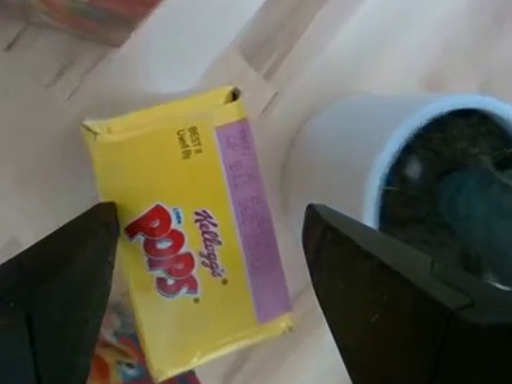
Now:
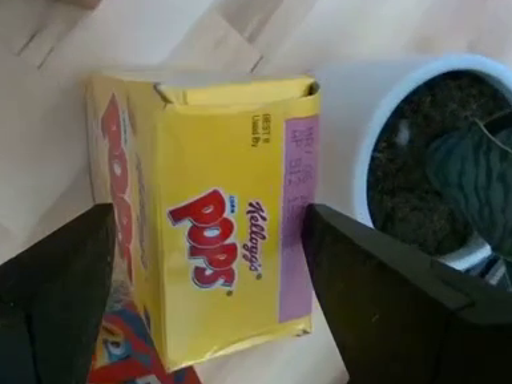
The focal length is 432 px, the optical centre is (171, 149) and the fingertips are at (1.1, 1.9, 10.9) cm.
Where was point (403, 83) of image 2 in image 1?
[411, 119]
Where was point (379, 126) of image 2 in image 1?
[389, 161]
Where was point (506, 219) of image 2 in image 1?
out of view
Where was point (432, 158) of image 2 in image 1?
[443, 193]
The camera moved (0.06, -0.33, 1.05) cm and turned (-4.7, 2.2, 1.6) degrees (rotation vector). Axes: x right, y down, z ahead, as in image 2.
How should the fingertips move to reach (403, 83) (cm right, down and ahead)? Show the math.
Same point in image 1: (411, 119)
Lens distortion: small
Without the rotation = (411, 119) rotated by (4.7, -2.2, -1.6) degrees = (391, 78)
Disparity in x = 391 - 403 = -12 px
Pixels from centre = 391 - 171 = 220 px
Depth = (focal length * move right - pixels from centre * move ahead) / disparity = (432 * 0.06 - 220 * 1.05) / (-12) = (25.92 - 231) / (-12) = -205.08 / (-12) = 17.1 cm
Right of the camera = (x - centre x) * depth / focal length = (403 - 171) * 17.1 / 432 = 9.2 cm
Down from the camera = (y - centre y) * depth / focal length = (83 - 149) * 17.1 / 432 = -2.6 cm
Offset = (right, down, depth) - fingertips = (9.2, -2.6, 17.1) - (1.1, 1.9, 10.9) = (8.1, -4.5, 6.2) cm
Would closing now pinch that exact spot? no
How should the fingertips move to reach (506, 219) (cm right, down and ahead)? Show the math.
Same point in image 1: out of view, so can't triangulate
Depth ≈ 13.4 cm
Right of the camera = (x - centre x) * depth / focal length = (506 - 171) * 13.4 / 432 = 10.4 cm
Down from the camera = (y - centre y) * depth / focal length = (219 - 149) * 13.4 / 432 = 2.2 cm
Offset = (right, down, depth) - fingertips = (10.4, 2.2, 13.4) - (1.1, 1.9, 10.9) = (9.3, 0.3, 2.5) cm
Would closing now pinch that exact spot? no
